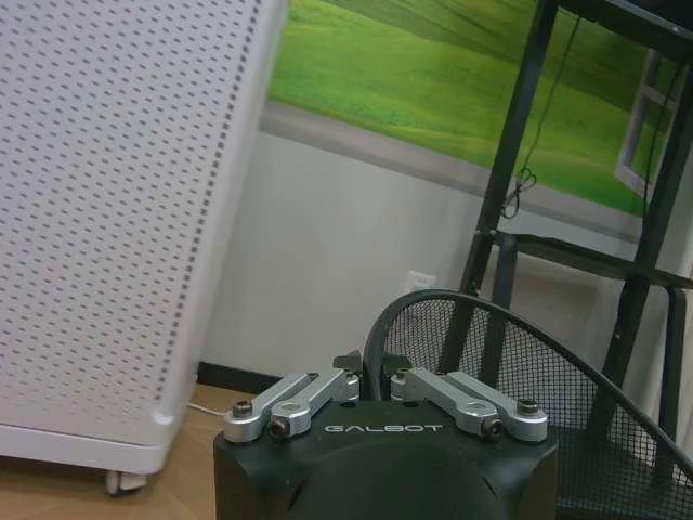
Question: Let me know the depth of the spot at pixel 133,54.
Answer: 56.5 cm

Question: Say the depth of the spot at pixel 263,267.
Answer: 113.5 cm

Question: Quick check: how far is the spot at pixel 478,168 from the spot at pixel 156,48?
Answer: 90.1 cm

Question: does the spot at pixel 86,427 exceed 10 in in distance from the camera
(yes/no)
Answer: yes

